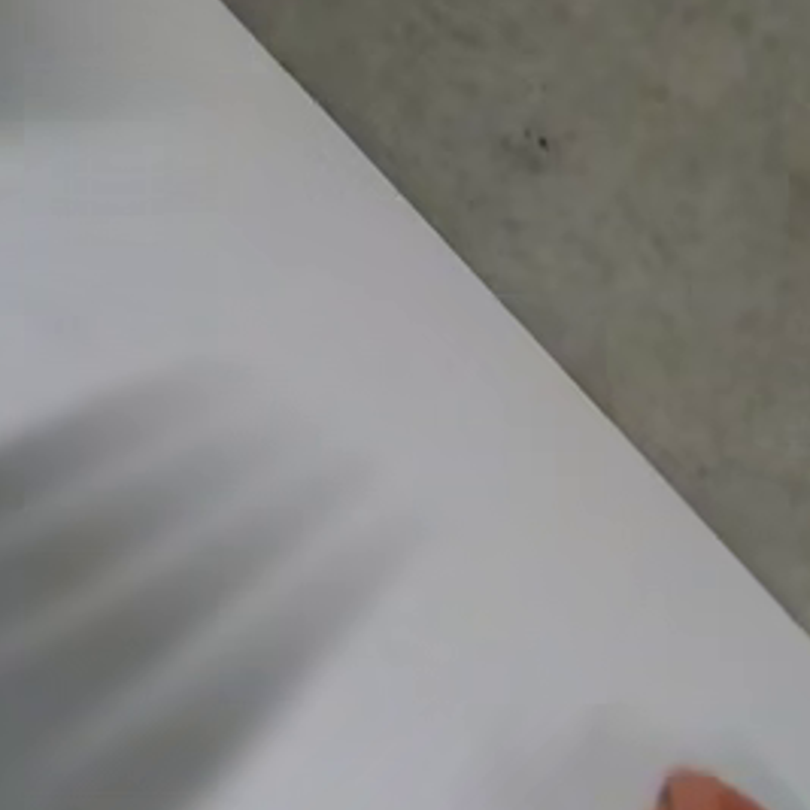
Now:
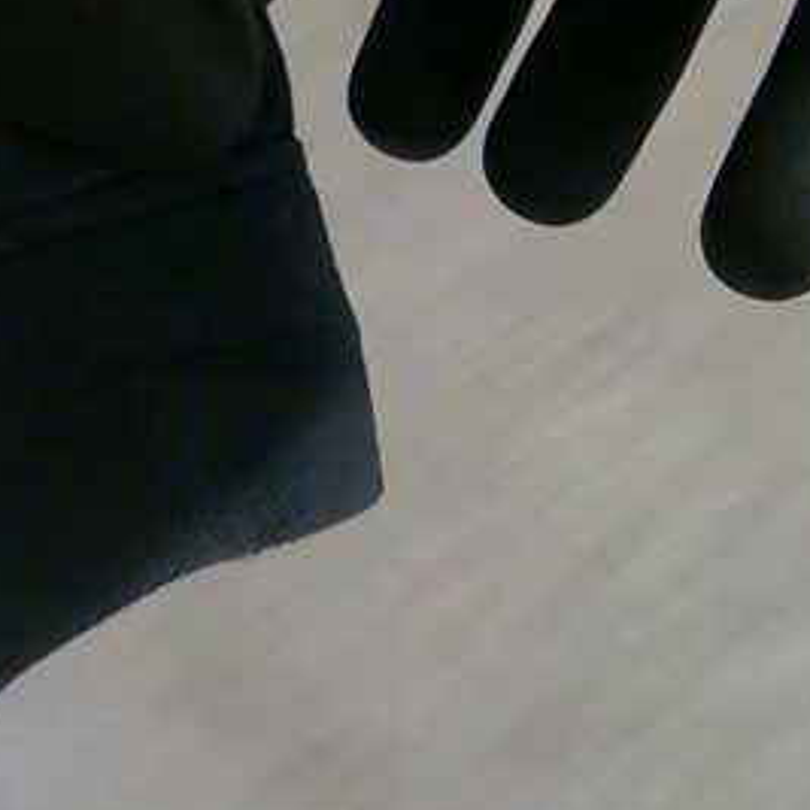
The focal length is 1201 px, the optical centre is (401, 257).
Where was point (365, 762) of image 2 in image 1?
out of view
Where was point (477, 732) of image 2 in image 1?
out of view
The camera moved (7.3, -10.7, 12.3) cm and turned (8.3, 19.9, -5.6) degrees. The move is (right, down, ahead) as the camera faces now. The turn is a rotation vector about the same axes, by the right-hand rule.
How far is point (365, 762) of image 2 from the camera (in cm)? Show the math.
Same point in image 1: out of view, so can't triangulate
Estimated depth ≈ 51.4 cm
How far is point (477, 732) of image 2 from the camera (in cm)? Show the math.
Same point in image 1: out of view, so can't triangulate
Estimated depth ≈ 51.5 cm
